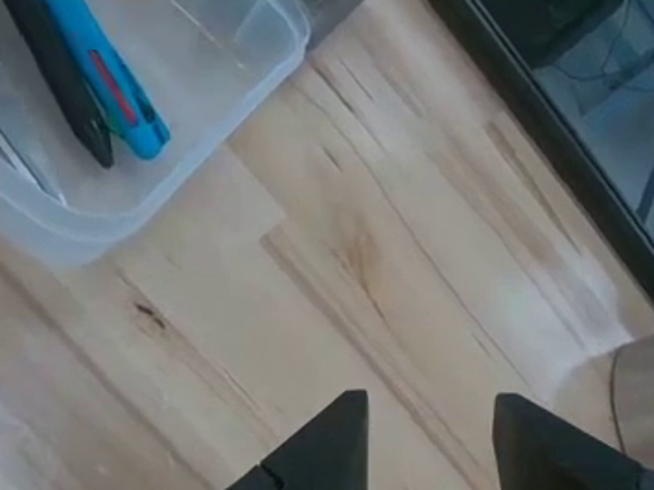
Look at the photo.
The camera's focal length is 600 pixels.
To bring the blue pen @ (x=137, y=122) to the middle of the view, should the image content be dragged right or left? Answer in JSON.
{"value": "right"}

Moving the blue pen @ (x=137, y=122) the least distance sideways to touch a side border, which border, left or right, would it touch? Answer in JSON.
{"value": "left"}

